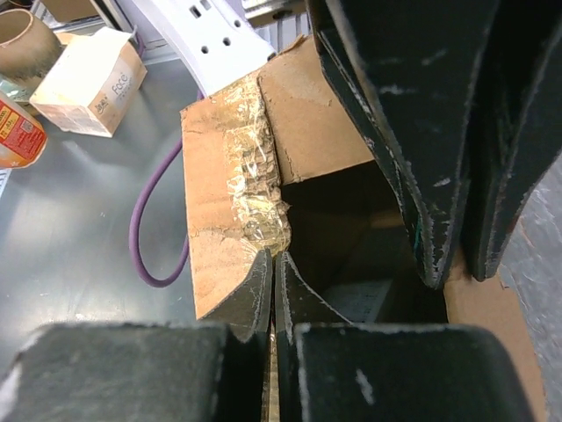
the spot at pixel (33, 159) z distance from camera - 0.510m
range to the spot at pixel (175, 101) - 0.514m
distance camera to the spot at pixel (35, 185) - 0.494m
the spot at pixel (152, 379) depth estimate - 0.031m
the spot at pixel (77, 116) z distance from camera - 0.474m
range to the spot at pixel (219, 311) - 0.085m
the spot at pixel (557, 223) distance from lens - 0.328m
